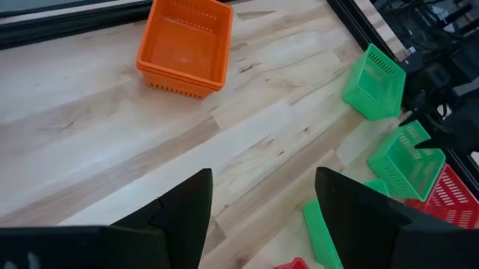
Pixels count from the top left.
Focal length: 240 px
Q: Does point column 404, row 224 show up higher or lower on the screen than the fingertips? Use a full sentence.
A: In the picture, point column 404, row 224 appears lower than the fingertips.
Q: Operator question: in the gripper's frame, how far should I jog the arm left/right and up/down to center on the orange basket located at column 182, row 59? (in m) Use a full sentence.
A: The alignment correction needed for the orange basket located at column 182, row 59 in the tool frame is 0.11 m left and 0.04 m up.
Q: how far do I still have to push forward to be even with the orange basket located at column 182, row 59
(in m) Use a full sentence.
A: The forward distance from the fingertips along the tool axis to the orange basket located at column 182, row 59 is 0.31 m.
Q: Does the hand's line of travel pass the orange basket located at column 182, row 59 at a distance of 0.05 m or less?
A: nope
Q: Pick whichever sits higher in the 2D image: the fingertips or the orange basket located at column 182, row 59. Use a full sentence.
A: The orange basket located at column 182, row 59 is higher in the 2D image.
